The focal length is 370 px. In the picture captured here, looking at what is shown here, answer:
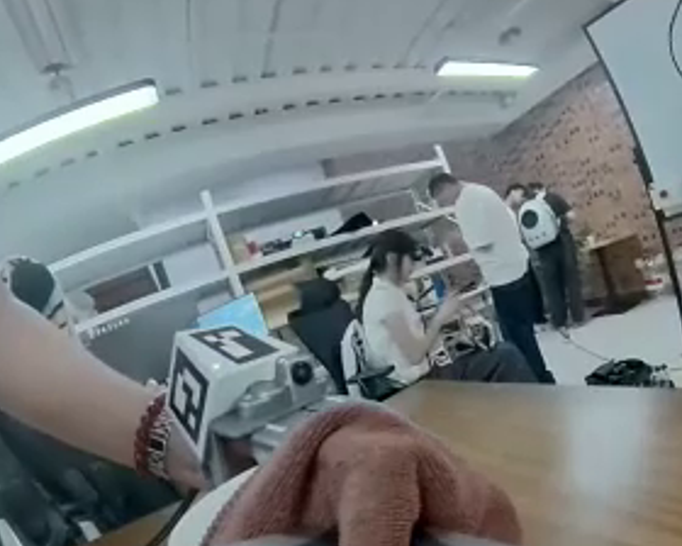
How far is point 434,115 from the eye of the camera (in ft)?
11.995

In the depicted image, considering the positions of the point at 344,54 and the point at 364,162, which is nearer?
the point at 344,54

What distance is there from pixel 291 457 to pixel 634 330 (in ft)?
10.415

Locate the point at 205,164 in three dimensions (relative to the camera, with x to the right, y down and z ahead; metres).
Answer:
(-1.098, -0.902, 2.983)

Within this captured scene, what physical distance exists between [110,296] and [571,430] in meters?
3.161

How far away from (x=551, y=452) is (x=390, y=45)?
129.93 inches

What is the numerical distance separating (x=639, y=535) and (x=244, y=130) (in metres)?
3.434

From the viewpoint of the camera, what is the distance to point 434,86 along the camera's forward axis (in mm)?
3404

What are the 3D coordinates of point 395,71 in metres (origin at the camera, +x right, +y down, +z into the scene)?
(0.462, -1.831, 3.219)

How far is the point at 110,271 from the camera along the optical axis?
2.579 meters

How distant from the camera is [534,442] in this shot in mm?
271

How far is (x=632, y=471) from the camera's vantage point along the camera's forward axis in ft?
0.578

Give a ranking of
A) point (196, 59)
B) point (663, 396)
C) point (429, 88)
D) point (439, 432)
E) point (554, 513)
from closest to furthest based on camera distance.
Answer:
point (554, 513), point (663, 396), point (439, 432), point (196, 59), point (429, 88)

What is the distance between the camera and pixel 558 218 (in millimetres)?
3020

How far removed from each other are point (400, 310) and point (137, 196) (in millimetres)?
2486

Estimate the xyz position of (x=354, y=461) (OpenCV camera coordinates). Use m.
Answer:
(0.003, 0.053, 0.095)

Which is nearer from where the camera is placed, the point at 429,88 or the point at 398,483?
the point at 398,483

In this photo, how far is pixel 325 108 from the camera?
11.011ft

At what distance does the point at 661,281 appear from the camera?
266.5 centimetres

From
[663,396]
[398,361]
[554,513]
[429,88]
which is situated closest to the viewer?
[554,513]

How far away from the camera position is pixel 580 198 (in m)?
3.300

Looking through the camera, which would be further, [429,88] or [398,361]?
[429,88]

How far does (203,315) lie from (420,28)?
2.657 m
